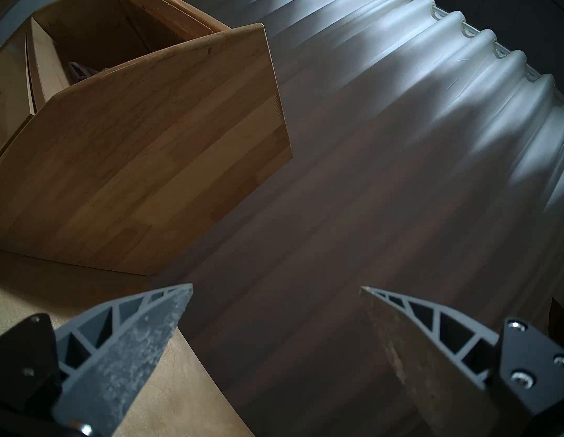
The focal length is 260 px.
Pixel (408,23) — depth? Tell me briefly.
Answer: Maybe 53.2 inches.
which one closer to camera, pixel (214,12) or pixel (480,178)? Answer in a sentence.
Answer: That's pixel (480,178).
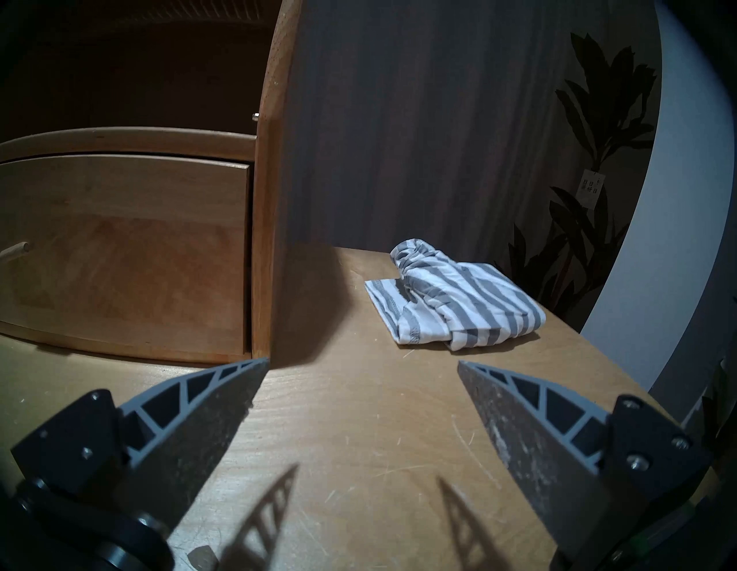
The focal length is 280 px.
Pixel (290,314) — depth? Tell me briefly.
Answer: Maybe 11.8 inches.
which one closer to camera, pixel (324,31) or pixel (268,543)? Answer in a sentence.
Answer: That's pixel (268,543).
